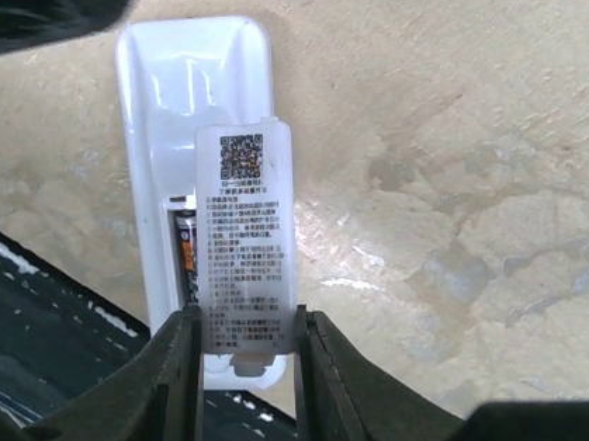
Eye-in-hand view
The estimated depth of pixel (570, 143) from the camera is 20.5 centimeters.
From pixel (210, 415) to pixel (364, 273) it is 8.7 centimeters.
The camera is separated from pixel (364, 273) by 22.5 centimeters.
